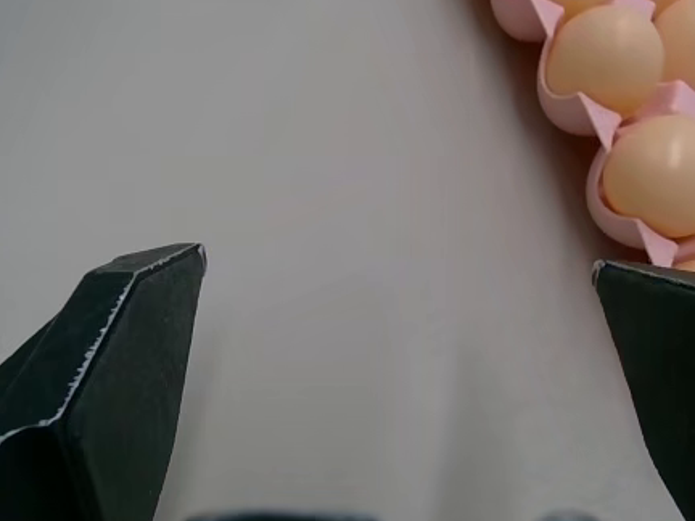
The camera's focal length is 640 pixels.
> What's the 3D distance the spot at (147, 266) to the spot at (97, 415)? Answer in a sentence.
The distance from the spot at (147, 266) to the spot at (97, 415) is 0.9 inches.
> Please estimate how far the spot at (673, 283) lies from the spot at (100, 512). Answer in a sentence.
The spot at (673, 283) and the spot at (100, 512) are 2.8 inches apart.
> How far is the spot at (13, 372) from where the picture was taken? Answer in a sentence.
The spot at (13, 372) sits 2.5 inches from the camera.
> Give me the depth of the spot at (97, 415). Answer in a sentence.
From the viewpoint of this photo, the spot at (97, 415) is 2.5 inches away.
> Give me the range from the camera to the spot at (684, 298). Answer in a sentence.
The range from the camera to the spot at (684, 298) is 3.0 inches.
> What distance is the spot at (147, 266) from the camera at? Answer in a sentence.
From where the picture was taken, the spot at (147, 266) is about 3.2 inches away.
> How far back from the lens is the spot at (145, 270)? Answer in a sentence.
The camera sees the spot at (145, 270) at a depth of 3.1 inches.
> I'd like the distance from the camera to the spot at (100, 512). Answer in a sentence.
The spot at (100, 512) appears at a camera distance of 2.5 inches.
